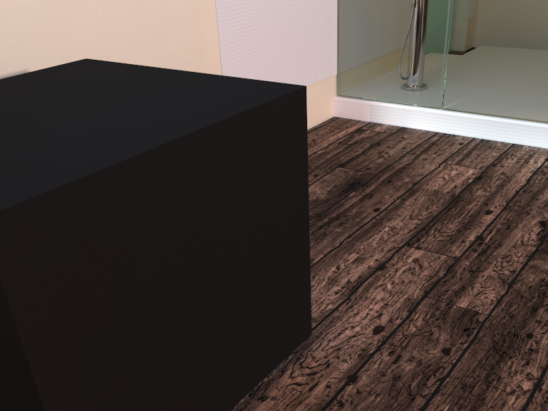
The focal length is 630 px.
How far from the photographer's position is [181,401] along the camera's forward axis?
1446 mm

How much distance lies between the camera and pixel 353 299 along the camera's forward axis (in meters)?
2.08

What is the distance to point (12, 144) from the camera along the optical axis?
1210 mm

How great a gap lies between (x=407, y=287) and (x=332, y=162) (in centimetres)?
122

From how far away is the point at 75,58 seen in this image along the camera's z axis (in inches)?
90.7

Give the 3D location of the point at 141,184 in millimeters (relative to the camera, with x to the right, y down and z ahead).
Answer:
(-242, -38, 1153)

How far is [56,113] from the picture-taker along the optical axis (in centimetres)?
140

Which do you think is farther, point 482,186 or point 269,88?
point 482,186

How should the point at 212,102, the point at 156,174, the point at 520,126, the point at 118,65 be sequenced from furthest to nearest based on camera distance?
the point at 520,126, the point at 118,65, the point at 212,102, the point at 156,174

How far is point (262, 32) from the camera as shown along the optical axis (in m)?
3.18

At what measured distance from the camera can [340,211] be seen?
8.87 feet

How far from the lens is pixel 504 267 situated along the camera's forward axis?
223 centimetres

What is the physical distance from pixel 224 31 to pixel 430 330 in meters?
1.71

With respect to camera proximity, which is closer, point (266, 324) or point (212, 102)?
point (212, 102)

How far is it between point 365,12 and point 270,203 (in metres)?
2.41

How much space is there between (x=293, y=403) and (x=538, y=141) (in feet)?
7.49

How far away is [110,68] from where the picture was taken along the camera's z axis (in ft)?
5.93

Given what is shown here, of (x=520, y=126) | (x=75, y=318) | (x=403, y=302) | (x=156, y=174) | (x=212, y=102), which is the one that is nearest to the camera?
(x=75, y=318)

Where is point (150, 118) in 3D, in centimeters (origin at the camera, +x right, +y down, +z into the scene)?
(-26, -18, 133)

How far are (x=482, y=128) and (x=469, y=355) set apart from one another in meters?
1.94

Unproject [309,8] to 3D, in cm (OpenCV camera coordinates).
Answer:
(19, -107, 347)

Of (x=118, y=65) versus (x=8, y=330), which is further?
(x=118, y=65)

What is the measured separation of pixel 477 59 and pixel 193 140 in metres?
2.52
